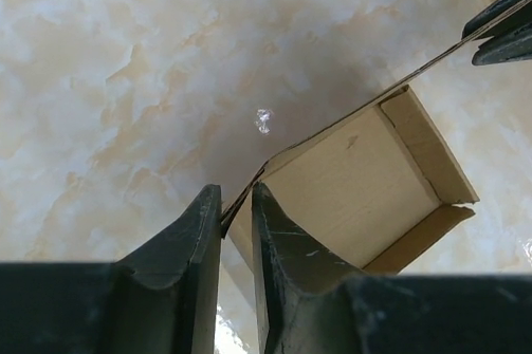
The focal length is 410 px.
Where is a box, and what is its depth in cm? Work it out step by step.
Location: (377, 185)
Opposite edges: (330, 127), (413, 259)
Size in pixels = √((413 − 330)² + (259 − 127)²) = 156 px
Actual size ≈ 9.1 cm
Depth = focal length × actual size / size in pixels = 410 × 9.1 / 156 = 23.9 cm
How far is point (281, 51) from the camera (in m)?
0.256
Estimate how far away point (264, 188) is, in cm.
13.9
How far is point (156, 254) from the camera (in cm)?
8.4
